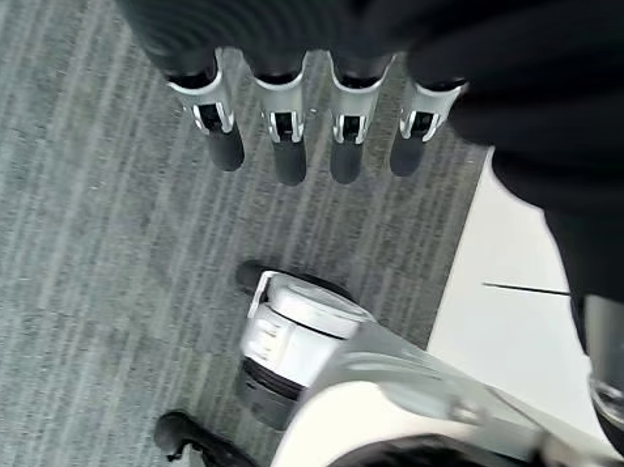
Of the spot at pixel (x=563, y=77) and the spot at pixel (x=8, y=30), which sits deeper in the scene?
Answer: the spot at pixel (x=8, y=30)
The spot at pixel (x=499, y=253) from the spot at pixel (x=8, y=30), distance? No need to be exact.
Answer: around 71 cm
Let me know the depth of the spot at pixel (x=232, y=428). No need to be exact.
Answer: around 61 cm
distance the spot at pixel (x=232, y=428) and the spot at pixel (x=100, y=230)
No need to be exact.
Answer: around 34 cm
